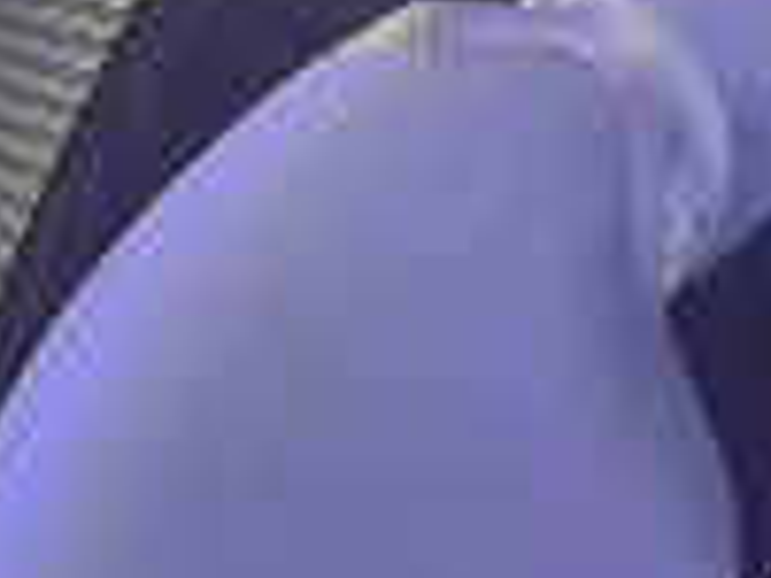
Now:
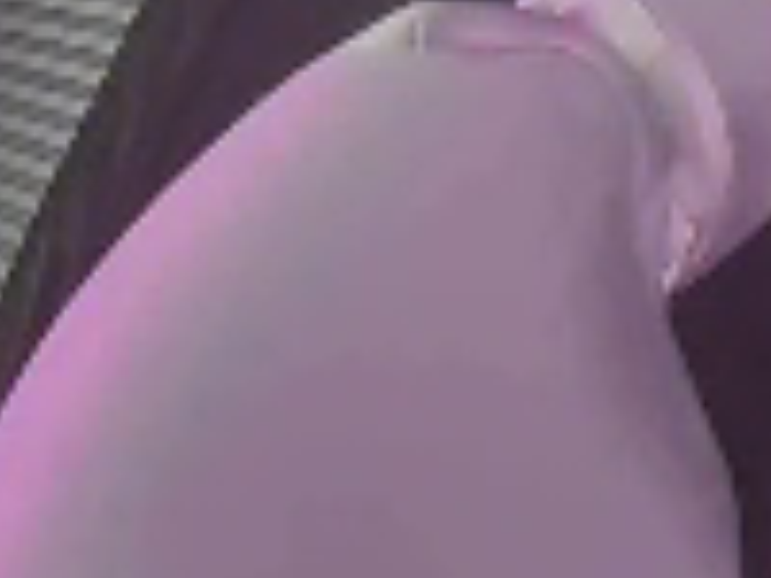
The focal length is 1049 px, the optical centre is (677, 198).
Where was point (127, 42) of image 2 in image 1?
out of view
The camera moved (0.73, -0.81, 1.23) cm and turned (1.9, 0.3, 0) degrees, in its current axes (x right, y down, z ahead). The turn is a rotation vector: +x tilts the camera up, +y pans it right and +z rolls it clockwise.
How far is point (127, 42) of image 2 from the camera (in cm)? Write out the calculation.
Match in image 1: out of view, so can't triangulate
Depth by eye ≈ 112.2 cm
